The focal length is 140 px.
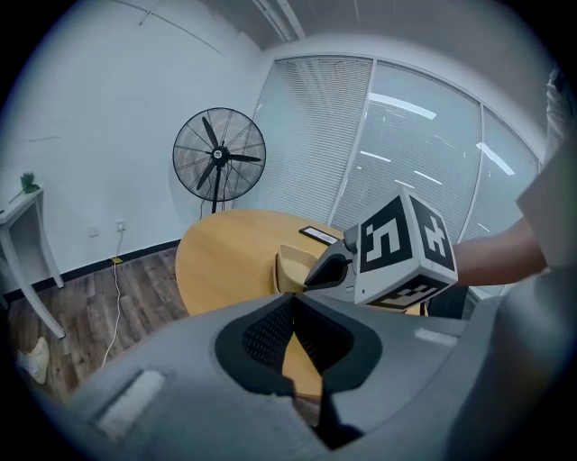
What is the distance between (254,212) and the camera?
797mm

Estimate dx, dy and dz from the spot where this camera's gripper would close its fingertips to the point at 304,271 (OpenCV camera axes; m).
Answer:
(0.029, 0.065, 0.243)

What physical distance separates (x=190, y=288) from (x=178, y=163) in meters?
1.130

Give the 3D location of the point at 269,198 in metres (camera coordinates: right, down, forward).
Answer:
(-0.206, -0.278, 1.293)

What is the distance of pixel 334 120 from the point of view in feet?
3.002

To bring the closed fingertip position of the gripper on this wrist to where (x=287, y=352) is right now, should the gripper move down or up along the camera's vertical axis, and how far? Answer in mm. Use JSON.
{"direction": "down", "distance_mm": 142}

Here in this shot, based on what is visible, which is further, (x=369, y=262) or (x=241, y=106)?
(x=241, y=106)

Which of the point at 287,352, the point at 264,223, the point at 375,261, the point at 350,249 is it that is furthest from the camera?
the point at 264,223

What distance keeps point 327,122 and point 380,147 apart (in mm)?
473

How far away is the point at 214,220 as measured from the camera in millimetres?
531

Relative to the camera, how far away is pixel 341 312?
0.068m

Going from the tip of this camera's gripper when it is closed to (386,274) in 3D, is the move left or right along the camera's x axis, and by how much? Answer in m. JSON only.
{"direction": "right", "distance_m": 0.056}

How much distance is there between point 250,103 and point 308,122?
704mm

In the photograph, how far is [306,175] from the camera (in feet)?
3.621

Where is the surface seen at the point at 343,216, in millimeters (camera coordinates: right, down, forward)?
(426, -85, 1042)

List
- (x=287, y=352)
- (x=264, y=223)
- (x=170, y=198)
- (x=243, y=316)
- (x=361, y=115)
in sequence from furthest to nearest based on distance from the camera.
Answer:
(x=170, y=198), (x=361, y=115), (x=264, y=223), (x=287, y=352), (x=243, y=316)

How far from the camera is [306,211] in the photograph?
45.84 inches

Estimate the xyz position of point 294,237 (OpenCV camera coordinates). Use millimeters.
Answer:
(18, 46, 615)

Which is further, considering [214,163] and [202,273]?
[214,163]

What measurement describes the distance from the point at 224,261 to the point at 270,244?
19.3 centimetres

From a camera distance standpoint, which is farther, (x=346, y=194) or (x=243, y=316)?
(x=346, y=194)

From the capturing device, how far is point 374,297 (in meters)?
0.081

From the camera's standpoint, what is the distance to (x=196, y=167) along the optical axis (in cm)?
91.6

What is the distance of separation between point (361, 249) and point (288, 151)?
1.234 m

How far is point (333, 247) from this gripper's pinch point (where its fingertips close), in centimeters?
11.6

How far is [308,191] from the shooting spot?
3.685 ft

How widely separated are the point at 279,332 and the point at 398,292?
86 millimetres
